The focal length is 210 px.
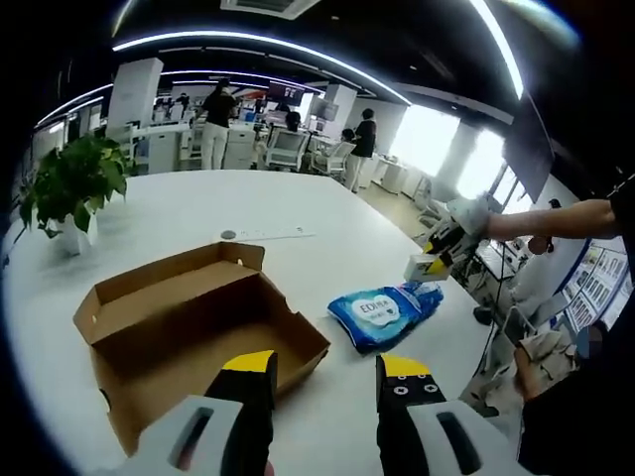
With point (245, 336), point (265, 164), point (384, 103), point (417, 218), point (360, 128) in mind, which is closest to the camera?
point (245, 336)

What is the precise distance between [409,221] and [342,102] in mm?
3675

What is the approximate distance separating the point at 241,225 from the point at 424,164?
4.63 meters

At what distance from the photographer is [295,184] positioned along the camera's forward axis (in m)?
0.92

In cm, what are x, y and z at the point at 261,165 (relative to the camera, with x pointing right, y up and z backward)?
(-95.1, 133.3, -272.9)

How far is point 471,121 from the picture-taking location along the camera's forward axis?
2.77m

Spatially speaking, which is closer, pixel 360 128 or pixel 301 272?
pixel 301 272

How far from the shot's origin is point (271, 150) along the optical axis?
91.46 inches

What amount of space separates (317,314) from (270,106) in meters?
6.14

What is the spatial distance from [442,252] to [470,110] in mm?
4501

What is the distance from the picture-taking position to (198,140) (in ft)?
6.71

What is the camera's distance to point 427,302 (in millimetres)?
439

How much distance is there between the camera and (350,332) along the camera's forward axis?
340 mm

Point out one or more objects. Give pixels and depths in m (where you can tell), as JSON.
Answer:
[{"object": "long white power strip", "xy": [264, 234], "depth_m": 0.543}, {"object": "brown cardboard shoe box", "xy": [188, 317], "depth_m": 0.237}, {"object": "potted plant", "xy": [68, 187]}]

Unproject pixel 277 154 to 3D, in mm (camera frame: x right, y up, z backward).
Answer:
(-633, 1311, -2391)

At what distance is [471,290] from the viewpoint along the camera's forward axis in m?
1.46

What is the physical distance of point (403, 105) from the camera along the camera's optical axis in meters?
3.83

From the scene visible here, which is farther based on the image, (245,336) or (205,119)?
(205,119)
